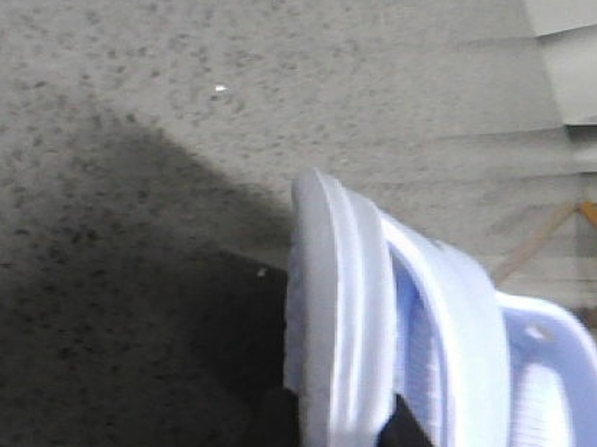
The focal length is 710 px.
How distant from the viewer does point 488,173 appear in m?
0.520

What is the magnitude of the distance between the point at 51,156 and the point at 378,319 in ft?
0.336

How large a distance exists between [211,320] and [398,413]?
0.130 meters

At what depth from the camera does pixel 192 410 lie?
0.217 metres

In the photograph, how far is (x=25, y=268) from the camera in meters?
0.166

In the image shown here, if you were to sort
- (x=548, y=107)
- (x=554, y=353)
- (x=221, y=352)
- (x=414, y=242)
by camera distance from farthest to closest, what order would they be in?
(x=548, y=107)
(x=554, y=353)
(x=221, y=352)
(x=414, y=242)

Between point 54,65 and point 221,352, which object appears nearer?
point 54,65

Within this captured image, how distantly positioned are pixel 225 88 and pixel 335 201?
120mm

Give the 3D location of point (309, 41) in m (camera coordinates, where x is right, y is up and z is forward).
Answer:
(0.004, 0.072, 0.283)

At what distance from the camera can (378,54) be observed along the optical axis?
34.4 centimetres

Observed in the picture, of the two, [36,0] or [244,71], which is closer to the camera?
[36,0]

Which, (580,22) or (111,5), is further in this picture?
(580,22)

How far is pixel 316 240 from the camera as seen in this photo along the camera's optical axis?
0.376 ft

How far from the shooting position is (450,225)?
17.30 inches

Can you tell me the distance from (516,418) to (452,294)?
115mm

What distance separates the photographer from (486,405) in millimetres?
152

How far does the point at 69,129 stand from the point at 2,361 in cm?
5.7

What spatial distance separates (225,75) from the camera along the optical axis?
23.4 cm

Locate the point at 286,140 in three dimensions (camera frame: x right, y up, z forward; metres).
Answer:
(-0.004, 0.031, 0.266)

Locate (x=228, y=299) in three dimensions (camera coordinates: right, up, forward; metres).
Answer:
(-0.023, -0.025, 0.234)

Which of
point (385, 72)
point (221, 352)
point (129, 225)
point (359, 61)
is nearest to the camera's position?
point (129, 225)

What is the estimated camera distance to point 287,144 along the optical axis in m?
0.267

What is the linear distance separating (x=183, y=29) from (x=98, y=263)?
7.7 centimetres
